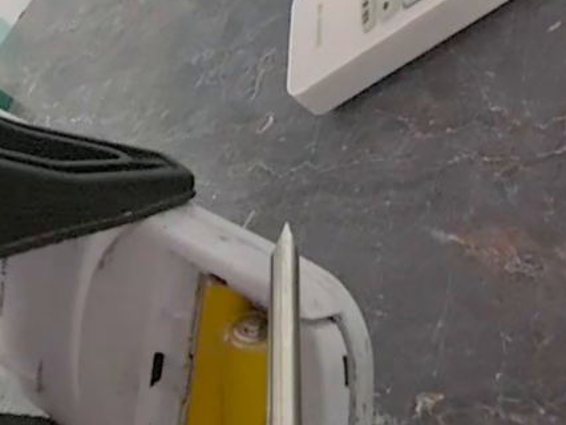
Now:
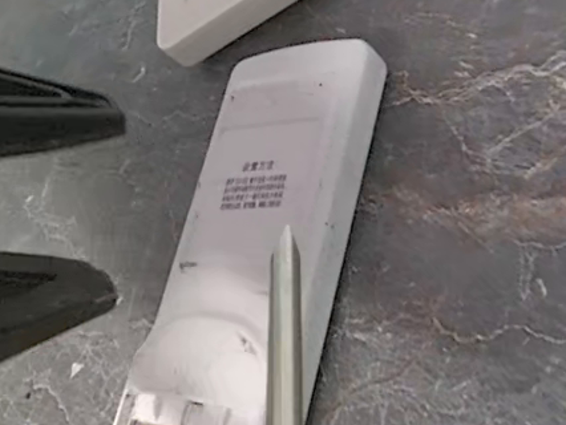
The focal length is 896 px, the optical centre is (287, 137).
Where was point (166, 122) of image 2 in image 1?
[294, 174]
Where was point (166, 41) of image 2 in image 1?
[297, 88]
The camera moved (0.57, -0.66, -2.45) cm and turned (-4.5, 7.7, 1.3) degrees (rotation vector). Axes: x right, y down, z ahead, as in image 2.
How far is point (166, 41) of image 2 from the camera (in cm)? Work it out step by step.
In image 1: (297, 88)
Lens distortion: small, but non-square pixels can throw off triangulation
Estimated depth: about 32.2 cm
